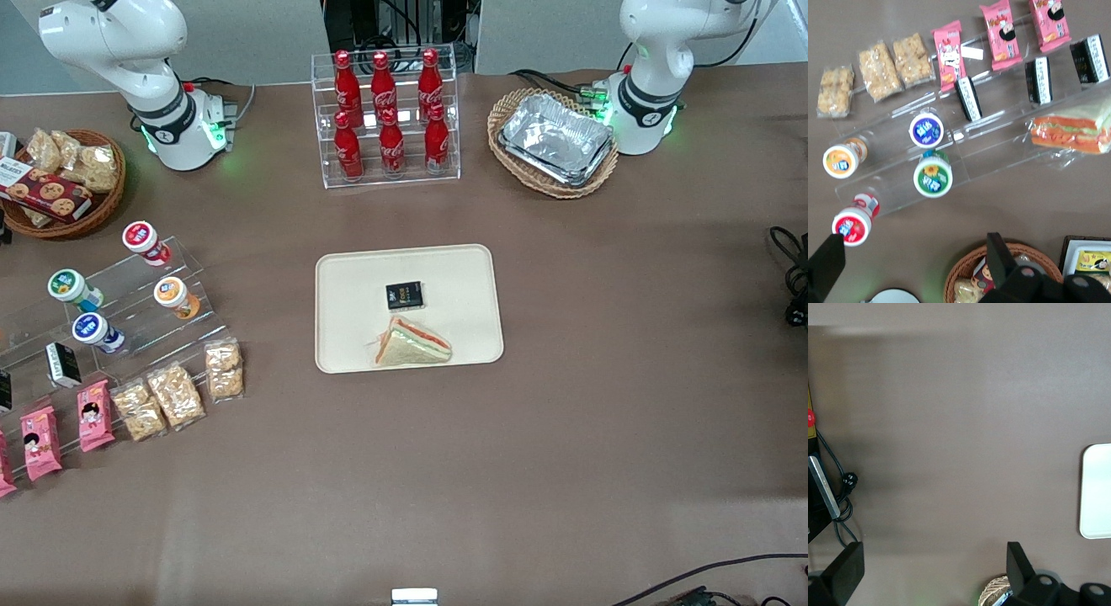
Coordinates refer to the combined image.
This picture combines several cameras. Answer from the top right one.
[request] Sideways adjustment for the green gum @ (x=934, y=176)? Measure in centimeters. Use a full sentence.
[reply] The left/right gap between the gripper fingers and the green gum @ (x=934, y=176) measures 1.0 cm to the right.
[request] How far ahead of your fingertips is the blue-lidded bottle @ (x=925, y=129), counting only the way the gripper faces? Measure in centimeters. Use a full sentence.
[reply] The axial distance from the jaws to the blue-lidded bottle @ (x=925, y=129) is 24.2 cm.
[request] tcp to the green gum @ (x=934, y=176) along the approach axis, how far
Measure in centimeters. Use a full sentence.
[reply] Looking down the gripper's axis, the fingertips are behind the green gum @ (x=934, y=176) by 18.6 cm.
